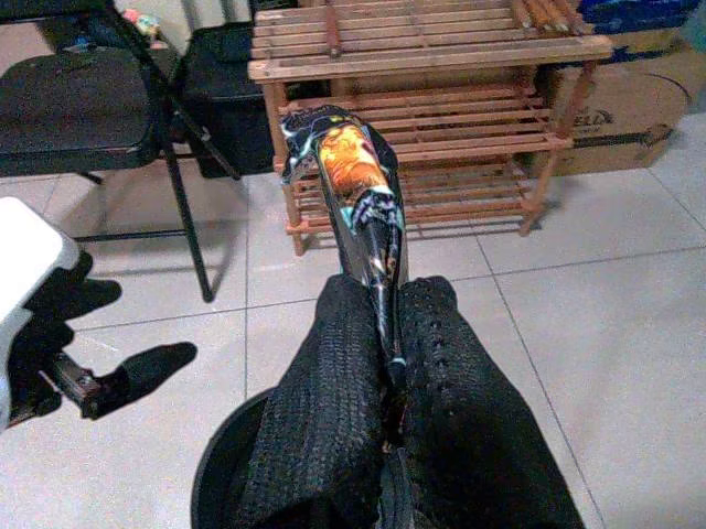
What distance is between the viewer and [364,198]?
100 mm

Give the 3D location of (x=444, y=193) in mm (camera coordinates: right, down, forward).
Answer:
(232, -170, 1130)

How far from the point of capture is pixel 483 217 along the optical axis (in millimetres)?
1009

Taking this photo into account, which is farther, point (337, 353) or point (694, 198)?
point (694, 198)

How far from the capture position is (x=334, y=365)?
66 millimetres

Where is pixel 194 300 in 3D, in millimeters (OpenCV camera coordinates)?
(-352, 89, 998)

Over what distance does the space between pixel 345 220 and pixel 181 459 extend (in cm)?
83.6

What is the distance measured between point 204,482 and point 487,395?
58.0cm

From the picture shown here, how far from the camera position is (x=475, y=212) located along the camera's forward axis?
1011mm

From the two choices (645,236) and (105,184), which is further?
(105,184)

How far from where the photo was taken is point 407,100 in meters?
1.001

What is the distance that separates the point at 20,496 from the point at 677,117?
1.593m

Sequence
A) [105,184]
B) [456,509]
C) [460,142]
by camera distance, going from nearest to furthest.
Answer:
[456,509] < [460,142] < [105,184]

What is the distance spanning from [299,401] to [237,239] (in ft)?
3.537

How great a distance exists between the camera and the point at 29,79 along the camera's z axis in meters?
0.935

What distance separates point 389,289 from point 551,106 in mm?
1085

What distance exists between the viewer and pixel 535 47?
0.745 meters

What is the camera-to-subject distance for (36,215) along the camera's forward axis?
0.185m

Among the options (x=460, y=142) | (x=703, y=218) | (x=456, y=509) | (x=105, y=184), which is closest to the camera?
(x=456, y=509)

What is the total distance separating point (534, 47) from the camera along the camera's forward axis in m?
0.746

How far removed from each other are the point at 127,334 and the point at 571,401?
0.899 metres

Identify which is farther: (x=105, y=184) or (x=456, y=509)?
(x=105, y=184)

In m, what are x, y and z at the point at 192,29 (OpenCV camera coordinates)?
(-0.536, -0.779, 1.496)
